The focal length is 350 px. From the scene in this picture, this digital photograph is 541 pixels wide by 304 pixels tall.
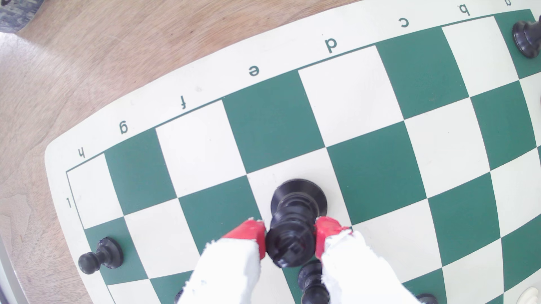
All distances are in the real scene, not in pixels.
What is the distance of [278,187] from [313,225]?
0.033 metres

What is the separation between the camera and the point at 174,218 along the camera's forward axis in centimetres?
16.5

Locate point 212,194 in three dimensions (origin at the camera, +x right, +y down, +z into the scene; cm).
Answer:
(-3.4, 1.7, 16.1)

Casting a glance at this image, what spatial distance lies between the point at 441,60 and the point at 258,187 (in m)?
0.106

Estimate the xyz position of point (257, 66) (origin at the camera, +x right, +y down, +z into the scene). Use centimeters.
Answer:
(-1.2, -4.2, 15.5)

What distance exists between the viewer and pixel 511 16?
0.440 ft

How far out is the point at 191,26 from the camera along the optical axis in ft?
0.520

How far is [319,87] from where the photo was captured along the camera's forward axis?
0.152 meters

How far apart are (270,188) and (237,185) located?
0.051 feet

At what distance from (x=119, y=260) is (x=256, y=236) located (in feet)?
0.344

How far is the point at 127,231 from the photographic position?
17.0 centimetres

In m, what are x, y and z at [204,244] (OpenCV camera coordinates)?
(-0.039, 0.042, 0.164)

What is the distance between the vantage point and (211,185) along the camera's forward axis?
161 mm

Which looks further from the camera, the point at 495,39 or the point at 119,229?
the point at 119,229

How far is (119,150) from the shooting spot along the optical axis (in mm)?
167

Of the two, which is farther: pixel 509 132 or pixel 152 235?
pixel 152 235

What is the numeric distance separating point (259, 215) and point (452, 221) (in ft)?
0.305

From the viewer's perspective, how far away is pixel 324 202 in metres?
0.151

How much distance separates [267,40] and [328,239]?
95 mm

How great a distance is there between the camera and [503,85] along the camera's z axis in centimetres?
13.9

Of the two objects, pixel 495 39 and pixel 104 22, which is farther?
pixel 104 22
